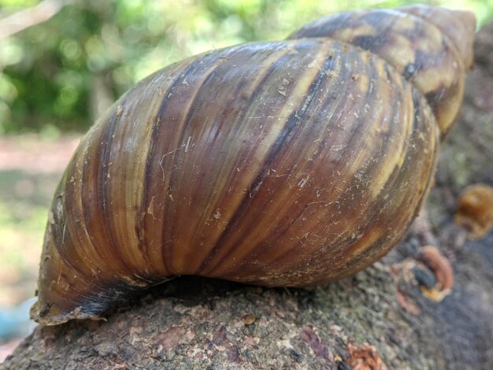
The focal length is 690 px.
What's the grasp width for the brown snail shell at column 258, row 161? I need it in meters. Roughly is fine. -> 0.05 metres.
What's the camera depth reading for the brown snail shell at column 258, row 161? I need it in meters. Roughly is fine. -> 0.12 metres.
